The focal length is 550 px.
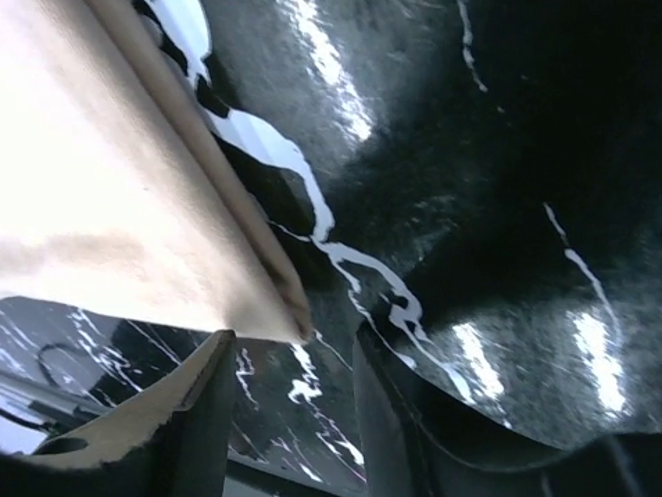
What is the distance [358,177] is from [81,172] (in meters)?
0.079

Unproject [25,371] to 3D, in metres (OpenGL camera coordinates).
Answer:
(-0.286, -0.115, -0.485)

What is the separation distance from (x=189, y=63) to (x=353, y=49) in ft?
0.129

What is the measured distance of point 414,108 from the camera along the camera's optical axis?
0.094m

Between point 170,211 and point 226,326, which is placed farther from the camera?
point 226,326

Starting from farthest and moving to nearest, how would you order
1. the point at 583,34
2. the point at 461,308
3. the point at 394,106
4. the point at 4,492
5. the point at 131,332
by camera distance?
the point at 131,332 → the point at 461,308 → the point at 394,106 → the point at 583,34 → the point at 4,492

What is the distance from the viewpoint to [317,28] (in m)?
0.093

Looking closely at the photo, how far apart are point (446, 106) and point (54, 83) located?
0.266 feet

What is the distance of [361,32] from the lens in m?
0.090

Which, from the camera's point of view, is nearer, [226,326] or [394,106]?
[394,106]

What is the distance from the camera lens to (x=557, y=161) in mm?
88

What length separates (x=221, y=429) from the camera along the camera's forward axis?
0.395 ft

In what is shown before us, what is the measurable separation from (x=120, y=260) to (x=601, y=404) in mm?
138

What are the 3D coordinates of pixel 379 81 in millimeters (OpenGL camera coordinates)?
(8, 28, -94)

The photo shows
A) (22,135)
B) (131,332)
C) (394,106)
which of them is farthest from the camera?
(131,332)

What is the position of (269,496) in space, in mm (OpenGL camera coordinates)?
(-37, -151, -323)

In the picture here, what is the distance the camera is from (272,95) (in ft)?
0.353

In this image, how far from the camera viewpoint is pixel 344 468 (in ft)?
0.750

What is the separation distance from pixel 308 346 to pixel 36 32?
111 millimetres

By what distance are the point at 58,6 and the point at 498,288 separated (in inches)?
3.93

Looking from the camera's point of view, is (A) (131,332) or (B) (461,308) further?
(A) (131,332)

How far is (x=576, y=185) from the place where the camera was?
8.9 cm

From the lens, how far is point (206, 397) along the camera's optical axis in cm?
10.2
